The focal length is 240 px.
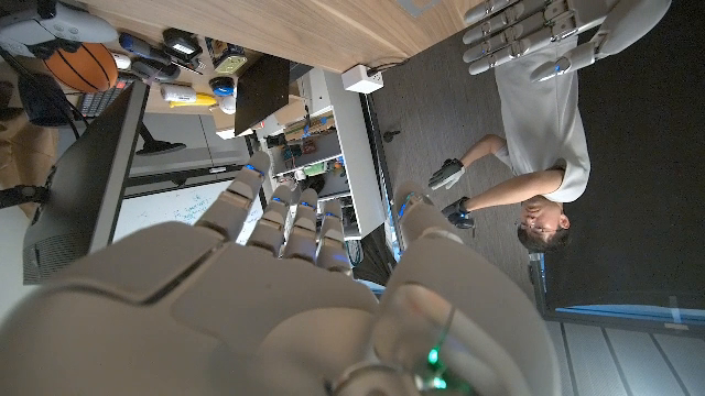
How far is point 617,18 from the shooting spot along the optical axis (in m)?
0.267

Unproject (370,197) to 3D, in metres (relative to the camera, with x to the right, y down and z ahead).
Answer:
(0.202, -0.053, 2.154)

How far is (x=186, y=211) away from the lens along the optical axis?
180.6cm

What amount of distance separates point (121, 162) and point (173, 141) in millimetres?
1679

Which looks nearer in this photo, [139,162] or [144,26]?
[144,26]

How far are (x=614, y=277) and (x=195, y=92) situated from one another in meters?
2.238

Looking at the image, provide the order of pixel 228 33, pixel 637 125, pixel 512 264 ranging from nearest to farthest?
pixel 228 33 → pixel 637 125 → pixel 512 264

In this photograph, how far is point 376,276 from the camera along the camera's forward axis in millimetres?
2636

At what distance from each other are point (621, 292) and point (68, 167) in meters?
2.371

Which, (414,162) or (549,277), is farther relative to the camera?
(414,162)

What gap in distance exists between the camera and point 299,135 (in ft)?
6.845

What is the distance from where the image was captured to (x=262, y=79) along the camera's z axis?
0.787 metres

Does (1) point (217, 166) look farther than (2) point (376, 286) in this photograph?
No

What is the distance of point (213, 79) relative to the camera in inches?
34.71

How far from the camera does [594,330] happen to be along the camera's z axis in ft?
4.815

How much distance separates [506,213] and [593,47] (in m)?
1.709

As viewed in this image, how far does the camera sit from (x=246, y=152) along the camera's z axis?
2320 mm

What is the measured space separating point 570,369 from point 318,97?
7.321ft

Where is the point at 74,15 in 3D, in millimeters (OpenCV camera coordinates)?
(-444, -283, 397)

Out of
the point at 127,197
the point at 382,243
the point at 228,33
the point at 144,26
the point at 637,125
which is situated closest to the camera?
the point at 228,33

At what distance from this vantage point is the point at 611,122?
122.7cm

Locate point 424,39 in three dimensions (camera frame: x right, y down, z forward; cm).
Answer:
(21.6, -42.9, 68.6)

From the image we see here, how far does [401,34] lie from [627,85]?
131.7 centimetres
